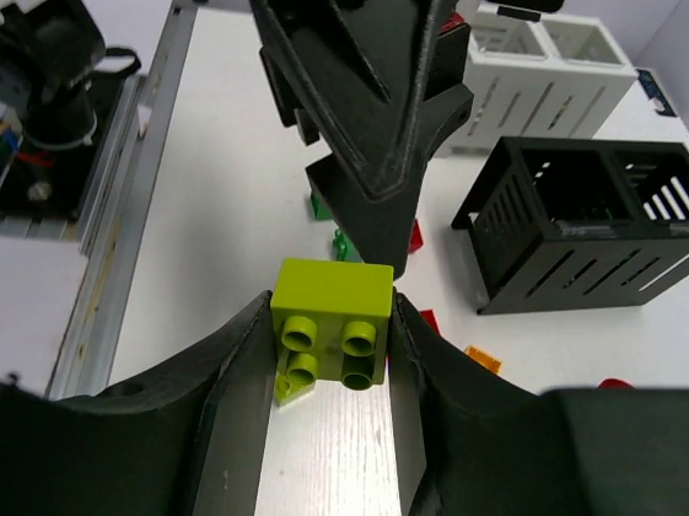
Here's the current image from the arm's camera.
The distance from the camera to the yellow-green brick seen at x=330, y=301 is 0.126 m.
The distance from pixel x=585, y=106 to the yellow-green brick seen at x=330, y=301 is 0.506 m.
The distance from the camera to pixel x=219, y=28 comes out to 0.632 m.
Pixel x=219, y=28 and pixel x=181, y=478 are 0.672 m apart.
The front-to-back separation from pixel x=181, y=478 back to pixel x=253, y=414 is 0.045 m.
The z-distance from the camera to pixel x=74, y=148 is 0.469 m.
